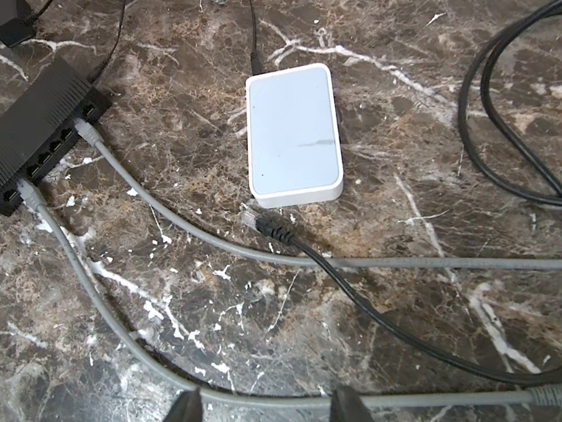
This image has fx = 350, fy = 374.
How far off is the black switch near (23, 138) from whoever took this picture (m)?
I'd estimate 0.321 metres.
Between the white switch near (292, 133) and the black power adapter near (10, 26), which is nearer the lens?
The nearer one is the white switch.
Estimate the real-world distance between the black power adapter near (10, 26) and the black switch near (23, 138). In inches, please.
approx 6.2 inches
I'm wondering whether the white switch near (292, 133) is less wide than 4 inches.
yes
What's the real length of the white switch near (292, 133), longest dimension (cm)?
Somewhere around 10.7 centimetres.
